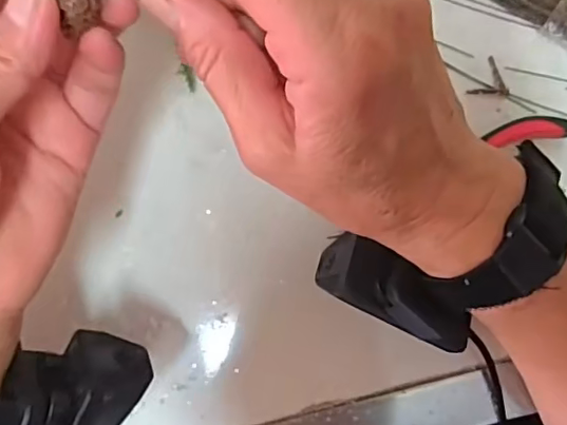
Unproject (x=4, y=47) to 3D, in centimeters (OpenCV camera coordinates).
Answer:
(-8.0, -4.8, 18.0)

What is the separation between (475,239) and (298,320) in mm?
122

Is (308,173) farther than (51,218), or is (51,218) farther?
(51,218)

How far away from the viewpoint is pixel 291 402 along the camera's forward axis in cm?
28.7

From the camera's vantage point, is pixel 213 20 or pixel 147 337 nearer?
pixel 213 20

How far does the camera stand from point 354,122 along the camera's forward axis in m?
0.161

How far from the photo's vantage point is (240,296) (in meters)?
0.295

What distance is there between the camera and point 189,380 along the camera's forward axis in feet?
0.947

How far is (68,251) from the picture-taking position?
293mm

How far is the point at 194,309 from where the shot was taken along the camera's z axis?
0.293 meters

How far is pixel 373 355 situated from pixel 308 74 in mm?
179

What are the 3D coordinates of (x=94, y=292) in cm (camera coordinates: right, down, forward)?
(-9.0, 3.9, 29.2)

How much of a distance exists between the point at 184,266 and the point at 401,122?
0.160m

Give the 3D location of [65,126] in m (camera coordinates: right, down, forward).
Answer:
(-0.078, -0.031, 0.222)

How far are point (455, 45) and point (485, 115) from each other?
0.129 feet

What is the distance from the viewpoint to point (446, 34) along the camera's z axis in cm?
30.4

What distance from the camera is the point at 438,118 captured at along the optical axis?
179mm

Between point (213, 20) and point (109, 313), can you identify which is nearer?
point (213, 20)

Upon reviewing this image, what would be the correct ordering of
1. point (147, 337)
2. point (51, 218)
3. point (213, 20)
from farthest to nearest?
point (147, 337) → point (51, 218) → point (213, 20)

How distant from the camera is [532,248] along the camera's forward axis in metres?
0.197

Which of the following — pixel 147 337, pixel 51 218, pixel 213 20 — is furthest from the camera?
pixel 147 337

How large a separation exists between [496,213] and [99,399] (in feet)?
0.504

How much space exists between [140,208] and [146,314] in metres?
0.052
